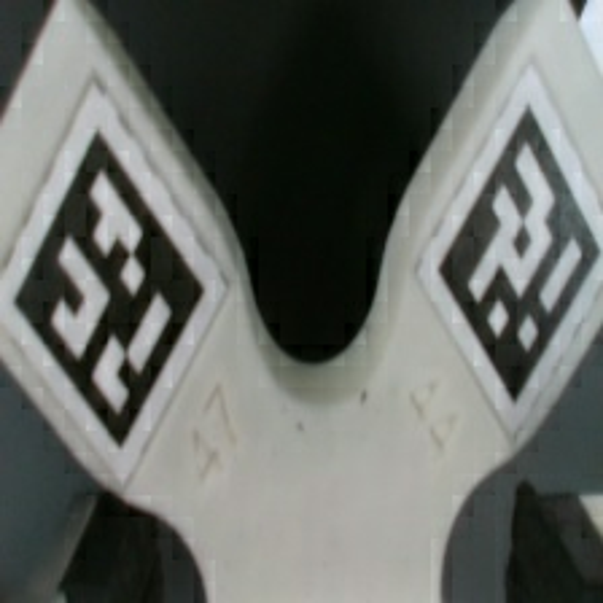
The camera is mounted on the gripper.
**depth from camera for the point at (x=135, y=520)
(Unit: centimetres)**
About 7.0 centimetres from the camera.

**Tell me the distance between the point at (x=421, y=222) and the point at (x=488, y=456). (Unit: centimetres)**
Approximately 2.6 centimetres.

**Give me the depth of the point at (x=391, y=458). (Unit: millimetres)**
About 72 millimetres from the camera.

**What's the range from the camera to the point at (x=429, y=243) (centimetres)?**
Its depth is about 6.5 centimetres.

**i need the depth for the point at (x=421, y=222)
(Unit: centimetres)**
The depth is 6.4 centimetres.

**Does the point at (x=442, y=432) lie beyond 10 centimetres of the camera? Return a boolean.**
false

